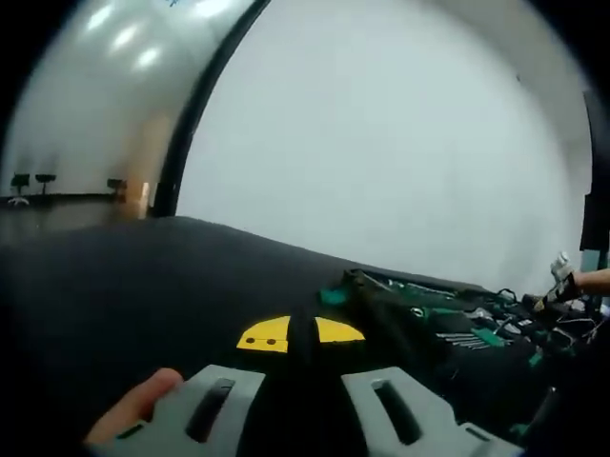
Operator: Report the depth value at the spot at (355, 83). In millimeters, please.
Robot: about 510mm
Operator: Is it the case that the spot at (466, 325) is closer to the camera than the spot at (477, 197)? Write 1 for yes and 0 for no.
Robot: 1
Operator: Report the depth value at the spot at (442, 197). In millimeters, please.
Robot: about 573mm
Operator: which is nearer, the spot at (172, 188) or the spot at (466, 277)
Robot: the spot at (172, 188)
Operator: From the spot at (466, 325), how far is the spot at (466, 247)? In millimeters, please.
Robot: about 600mm
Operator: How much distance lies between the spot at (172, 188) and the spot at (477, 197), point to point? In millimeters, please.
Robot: about 1086mm
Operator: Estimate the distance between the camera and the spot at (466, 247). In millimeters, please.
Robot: about 604mm
